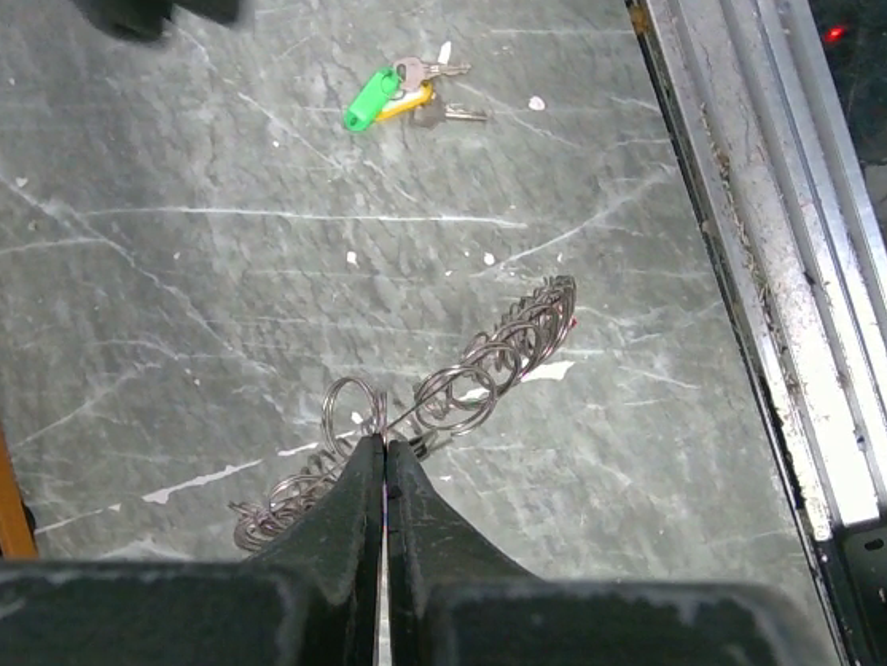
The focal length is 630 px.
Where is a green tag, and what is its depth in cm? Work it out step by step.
Pixel: (386, 82)
Endpoints: (348, 129), (394, 71)
Apparent size = √((394 − 348)² + (129 − 71)²) = 74 px
Real size ≈ 4.8 cm
Depth = focal length × real size ÷ apparent size = 630 × 4.8 ÷ 74 = 40.9 cm
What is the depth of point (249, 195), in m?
0.45
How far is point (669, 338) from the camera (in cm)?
40.5
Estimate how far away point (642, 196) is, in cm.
40.5
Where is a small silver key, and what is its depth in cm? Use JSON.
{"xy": [414, 70], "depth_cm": 42.1}
